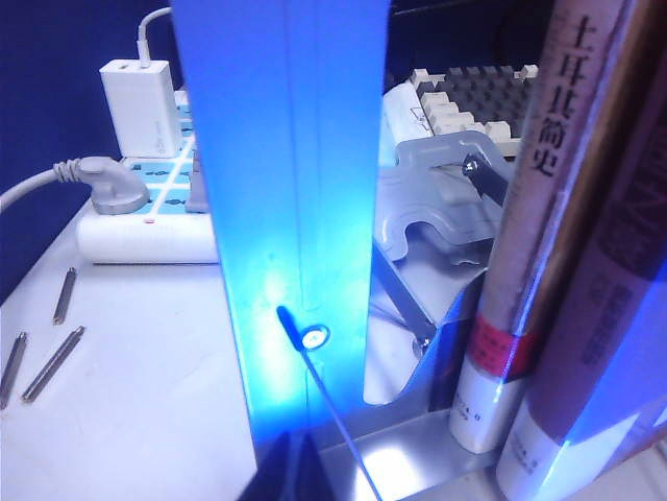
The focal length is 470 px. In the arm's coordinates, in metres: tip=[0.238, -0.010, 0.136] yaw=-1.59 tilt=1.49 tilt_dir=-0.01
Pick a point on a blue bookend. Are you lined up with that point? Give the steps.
Blue bookend: at (292, 188)
Where the gripper would land if it went straight down: below the picture
Offset right in the picture ≈ -0.001 m
Offset up in the picture ≈ 0.031 m
Picture right, in the arm's axes = (cos(yaw), sin(yaw)) = (cos(-1.59), sin(-1.59)) = (-0.019, -1.000)
Picture up, in the arm's axes = (-sin(yaw), cos(yaw)) = (1.000, -0.019)
Move = offset right · picture right + offset up · picture up = -0.001 · (-0.019, -1.000) + 0.031 · (1.000, -0.019) = (0.031, 0.000) m
Goal = tip + move = (0.238, -0.010) + (0.031, 0.000) = (0.269, -0.010) m
Distance to move = √(0.031² + 0.000²) = 0.031 m
Lined up (within 0.02 m)? 0.031 ≥ 0.02, so no
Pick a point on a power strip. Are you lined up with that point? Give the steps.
Power strip: at (136, 224)
Where the gripper would land if it went straight down: below the picture
Offset right in the picture ≈ -0.129 m
Offset up in the picture ≈ 0.206 m
Picture right, in the arm's axes = (cos(yaw), sin(yaw)) = (cos(-1.59), sin(-1.59)) = (-0.019, -1.000)
Picture up, in the arm's axes = (-sin(yaw), cos(yaw)) = (1.000, -0.019)
Move = offset right · picture right + offset up · picture up = -0.129 · (-0.019, -1.000) + 0.206 · (1.000, -0.019) = (0.208, 0.125) m
Goal = tip + move = (0.238, -0.010) + (0.208, 0.125) = (0.446, 0.115) m
Distance to move = √(0.208² + 0.125²) = 0.243 m
Lined up (within 0.02 m)? 0.243 ≥ 0.02, so no
